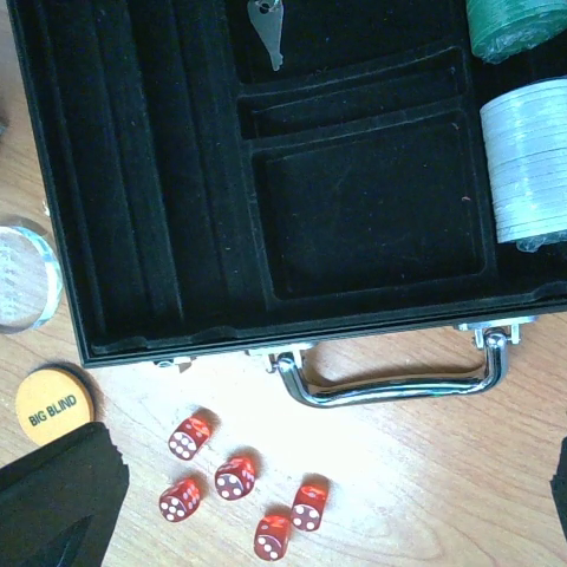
If I wanted my jaws lined up with the small metal key, how far would I slide sideways? A rough figure will do.
left: 3 centimeters
To aim at the small metal key, must I shift up or down in what my camera sees?
up
If you want to line up with the case at <242, 206>, is it a left or a right move?
left
How far forward until the jaws are level with the small metal key? A rough figure will do.
~18 centimeters
Advance the TCP 7 centimeters along its approach direction: would it remain short of the case at <242, 206>?
yes
